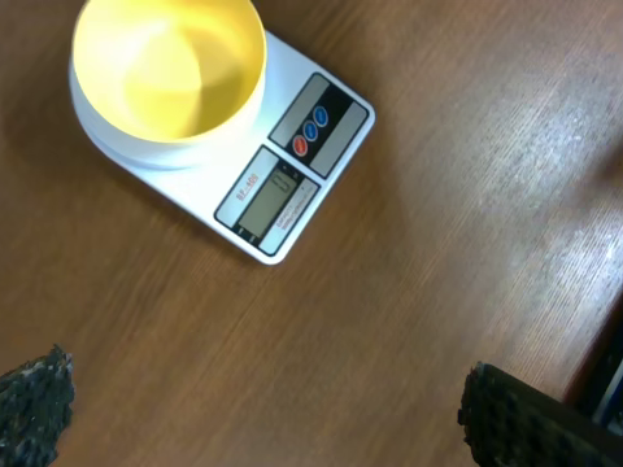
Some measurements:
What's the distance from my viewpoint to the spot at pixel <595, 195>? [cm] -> Somewhere near 37.6 centimetres.
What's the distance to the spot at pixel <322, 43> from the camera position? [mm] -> Close to 360 millimetres.
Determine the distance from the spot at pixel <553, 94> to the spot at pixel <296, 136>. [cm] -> It comes to 23.4 centimetres.
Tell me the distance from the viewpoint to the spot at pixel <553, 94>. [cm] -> Close to 38.3 centimetres.
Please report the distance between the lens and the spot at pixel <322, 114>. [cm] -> Somewhere near 33.0 centimetres.
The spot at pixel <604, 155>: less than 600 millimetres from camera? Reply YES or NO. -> YES
